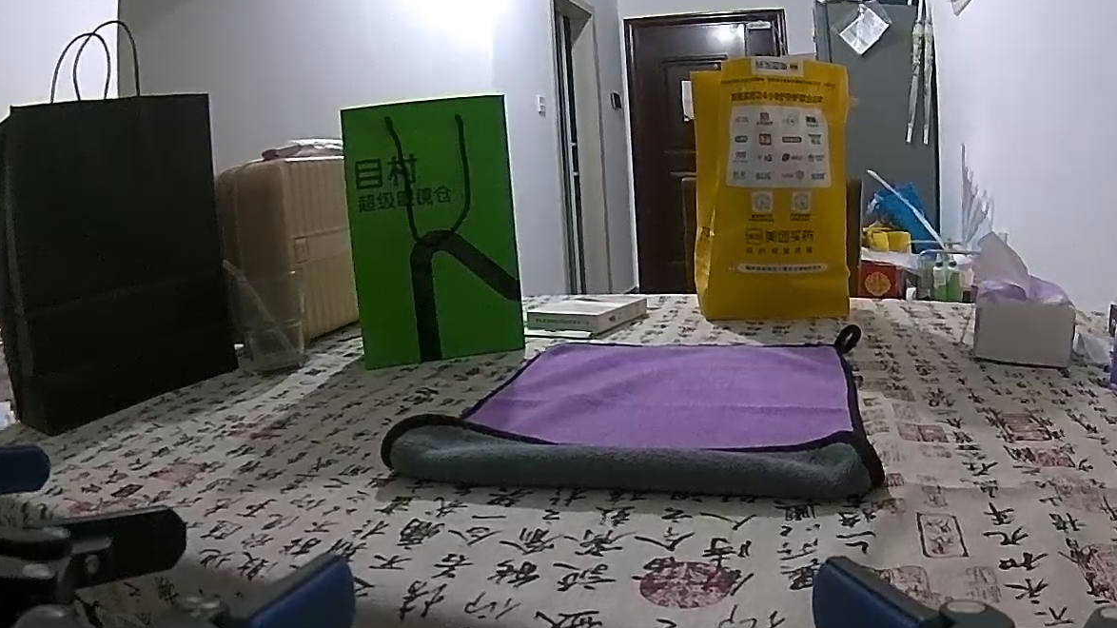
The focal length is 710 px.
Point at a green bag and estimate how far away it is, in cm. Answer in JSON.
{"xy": [428, 166], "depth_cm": 67.4}
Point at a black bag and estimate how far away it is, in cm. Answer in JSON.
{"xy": [95, 191], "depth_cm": 56.2}
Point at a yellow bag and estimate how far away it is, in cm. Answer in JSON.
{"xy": [772, 187], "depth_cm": 75.5}
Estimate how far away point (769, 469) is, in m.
0.375
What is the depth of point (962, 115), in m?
2.332
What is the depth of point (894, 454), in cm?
41.3
